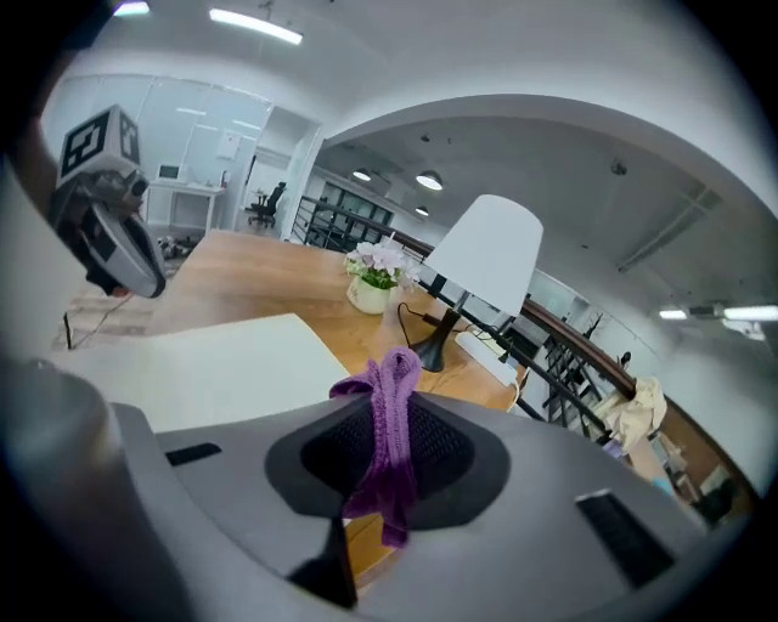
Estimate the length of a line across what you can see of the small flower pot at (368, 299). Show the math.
Physical span ≈ 11.7 cm
Edges: (347, 289), (386, 304)
Apparent span = sqrt((386 - 347)^2 + (304 - 289)^2) = 42 px
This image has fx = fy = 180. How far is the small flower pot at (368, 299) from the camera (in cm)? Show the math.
Distance from the camera = focal length * physical span / apparent span = 180 * 11.7 / 42 = 50.1 cm
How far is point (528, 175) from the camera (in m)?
2.360
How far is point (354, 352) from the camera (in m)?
0.339
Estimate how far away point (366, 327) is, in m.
0.438
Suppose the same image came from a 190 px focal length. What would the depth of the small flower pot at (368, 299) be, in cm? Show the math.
Distance from the camera = focal length * physical span / apparent span = 190 * 11.7 / 42 = 52.9 cm
